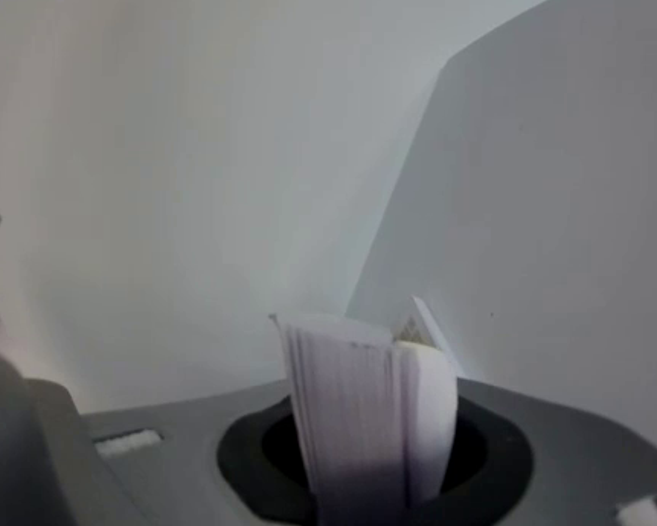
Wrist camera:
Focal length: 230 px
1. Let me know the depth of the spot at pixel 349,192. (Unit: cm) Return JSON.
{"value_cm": 35.9}
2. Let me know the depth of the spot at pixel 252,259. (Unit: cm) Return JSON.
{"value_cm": 42.2}
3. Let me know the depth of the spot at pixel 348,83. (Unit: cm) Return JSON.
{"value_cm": 27.7}
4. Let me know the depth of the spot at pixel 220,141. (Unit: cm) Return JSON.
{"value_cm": 32.4}
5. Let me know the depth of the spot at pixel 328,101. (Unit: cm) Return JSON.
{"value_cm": 29.2}
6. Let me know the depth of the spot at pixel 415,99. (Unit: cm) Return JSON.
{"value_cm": 28.8}
